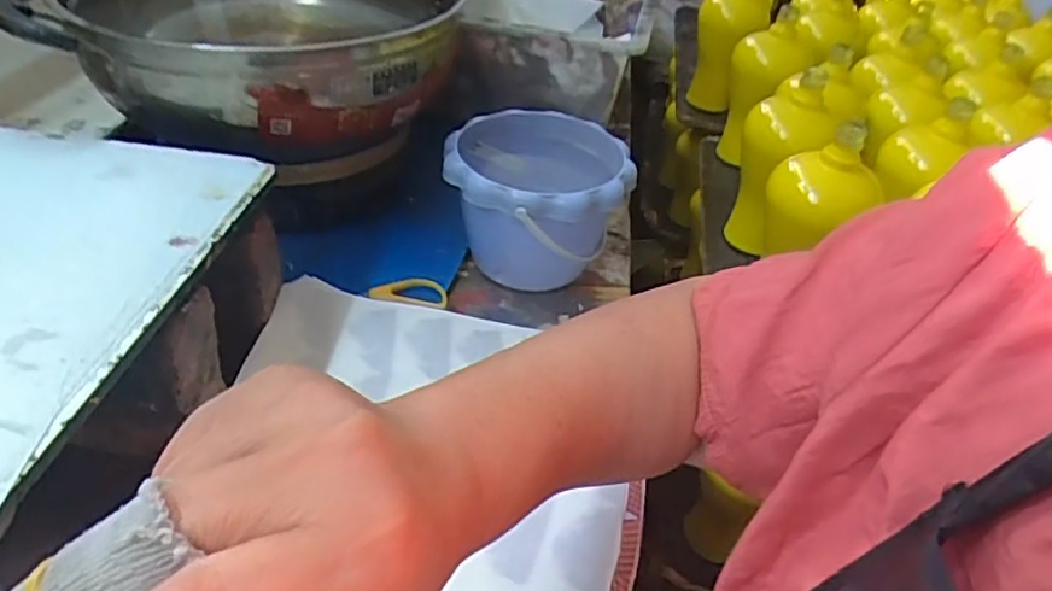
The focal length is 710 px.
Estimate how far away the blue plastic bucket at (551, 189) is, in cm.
64.5
